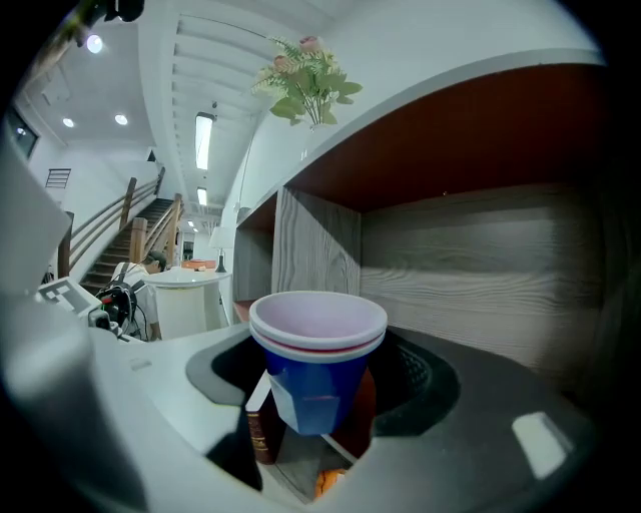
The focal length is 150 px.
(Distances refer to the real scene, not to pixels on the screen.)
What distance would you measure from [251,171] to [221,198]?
339.5 centimetres

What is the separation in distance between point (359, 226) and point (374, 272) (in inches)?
2.78

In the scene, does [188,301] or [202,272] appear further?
[202,272]

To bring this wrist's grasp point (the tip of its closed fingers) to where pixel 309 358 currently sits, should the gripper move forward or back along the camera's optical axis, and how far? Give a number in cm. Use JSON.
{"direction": "back", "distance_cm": 4.2}

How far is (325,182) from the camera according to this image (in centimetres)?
14.1

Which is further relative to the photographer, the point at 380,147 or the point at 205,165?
the point at 205,165

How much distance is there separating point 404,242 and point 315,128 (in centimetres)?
22.0

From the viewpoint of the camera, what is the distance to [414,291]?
160mm

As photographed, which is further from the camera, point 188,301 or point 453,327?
point 188,301

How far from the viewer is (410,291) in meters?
0.164

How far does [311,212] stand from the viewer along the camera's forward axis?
17.0 centimetres

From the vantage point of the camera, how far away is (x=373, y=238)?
0.209 metres

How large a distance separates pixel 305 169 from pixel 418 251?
150 millimetres

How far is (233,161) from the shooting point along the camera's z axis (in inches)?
83.61

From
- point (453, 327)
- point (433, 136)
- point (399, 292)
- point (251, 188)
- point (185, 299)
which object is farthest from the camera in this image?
point (251, 188)

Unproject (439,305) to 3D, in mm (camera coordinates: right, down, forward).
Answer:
(129, 56, 136)

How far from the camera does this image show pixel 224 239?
41.84 inches

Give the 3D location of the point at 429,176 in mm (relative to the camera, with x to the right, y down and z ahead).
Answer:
(95, -68, 108)

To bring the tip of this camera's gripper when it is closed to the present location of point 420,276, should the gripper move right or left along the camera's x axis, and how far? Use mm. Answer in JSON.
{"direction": "right", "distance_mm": 121}

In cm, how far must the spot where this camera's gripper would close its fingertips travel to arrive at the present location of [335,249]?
10.6

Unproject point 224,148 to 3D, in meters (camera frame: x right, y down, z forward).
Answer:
(-1.451, -1.583, 1.782)

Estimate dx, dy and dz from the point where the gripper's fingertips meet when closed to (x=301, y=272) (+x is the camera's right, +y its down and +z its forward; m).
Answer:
(-0.014, -0.033, 0.055)

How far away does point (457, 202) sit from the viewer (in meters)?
0.125

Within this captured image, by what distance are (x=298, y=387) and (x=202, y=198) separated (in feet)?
13.087

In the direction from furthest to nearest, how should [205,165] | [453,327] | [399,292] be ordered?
1. [205,165]
2. [399,292]
3. [453,327]

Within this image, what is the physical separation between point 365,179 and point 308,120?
0.623 feet

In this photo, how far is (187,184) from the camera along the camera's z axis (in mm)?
2450
